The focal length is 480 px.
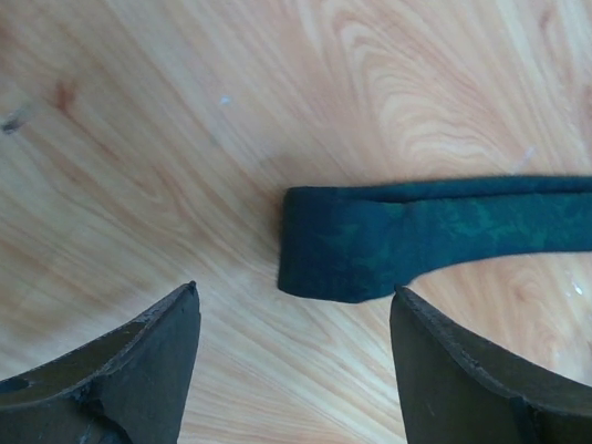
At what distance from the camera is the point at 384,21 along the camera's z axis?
0.578ft

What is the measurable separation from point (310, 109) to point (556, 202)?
0.523 ft

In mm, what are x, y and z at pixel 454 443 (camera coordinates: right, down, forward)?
(30, 42, 88)

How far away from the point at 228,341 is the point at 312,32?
115 mm

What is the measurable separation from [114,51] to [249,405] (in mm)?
141

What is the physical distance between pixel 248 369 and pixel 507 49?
0.586 ft

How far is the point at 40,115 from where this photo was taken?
0.128 m

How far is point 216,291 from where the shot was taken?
17.1 centimetres

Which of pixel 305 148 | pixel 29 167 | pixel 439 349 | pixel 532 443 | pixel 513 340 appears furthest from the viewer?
pixel 513 340

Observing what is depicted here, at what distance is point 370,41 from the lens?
175 millimetres

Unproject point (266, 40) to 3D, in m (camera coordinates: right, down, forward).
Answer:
(-0.010, -0.058, 0.155)

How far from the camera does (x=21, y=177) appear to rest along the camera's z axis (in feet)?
0.425

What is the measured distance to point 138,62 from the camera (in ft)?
0.449

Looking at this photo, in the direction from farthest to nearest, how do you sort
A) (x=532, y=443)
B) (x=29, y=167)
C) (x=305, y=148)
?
(x=305, y=148) → (x=29, y=167) → (x=532, y=443)

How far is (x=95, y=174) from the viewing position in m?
0.139

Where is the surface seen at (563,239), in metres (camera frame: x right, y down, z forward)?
(0.149, 0.010, 0.263)

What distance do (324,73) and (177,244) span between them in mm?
78

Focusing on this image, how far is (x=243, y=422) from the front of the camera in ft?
0.643

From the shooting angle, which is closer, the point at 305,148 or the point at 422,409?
the point at 422,409

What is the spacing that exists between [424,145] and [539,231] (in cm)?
9.1

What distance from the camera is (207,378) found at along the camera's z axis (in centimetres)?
18.0

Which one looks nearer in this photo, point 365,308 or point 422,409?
point 422,409

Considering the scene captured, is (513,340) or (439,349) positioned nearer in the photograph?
(439,349)
